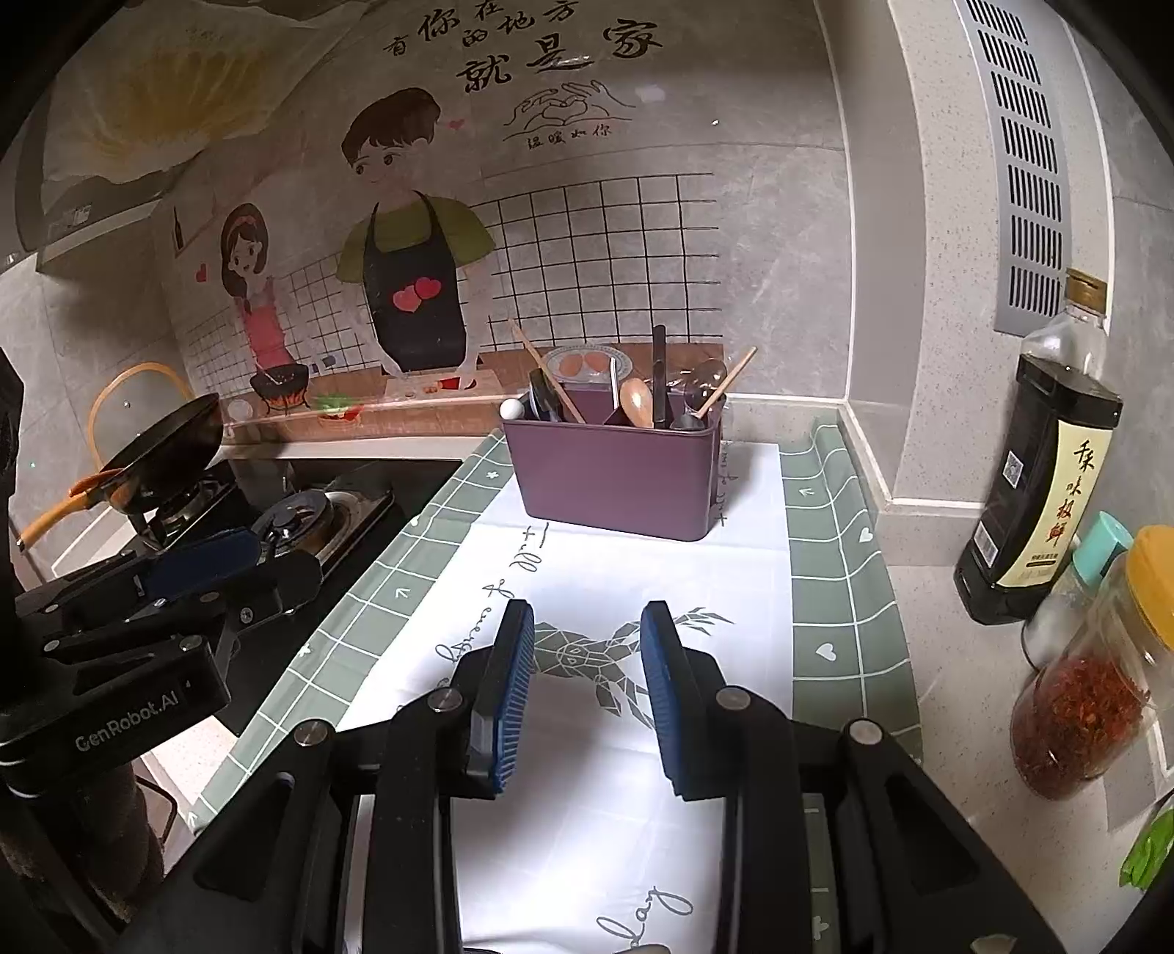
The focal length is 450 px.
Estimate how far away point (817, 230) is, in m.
0.359
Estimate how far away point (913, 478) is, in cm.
28.8
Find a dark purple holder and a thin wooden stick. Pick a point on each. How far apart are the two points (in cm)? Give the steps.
Dark purple holder: at (605, 472), depth ≈ 37.6 cm
Thin wooden stick: at (560, 395), depth ≈ 43.5 cm
Offset in the image plane ≈ 8.9 cm
Depth offset = 43.5 - 37.6 = 5.9 cm
Distance = sqrt(offset in the image plane^2 + depth offset^2) = sqrt(8.9^2 + 5.9^2) = 10.7 cm
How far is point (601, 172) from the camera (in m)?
0.389
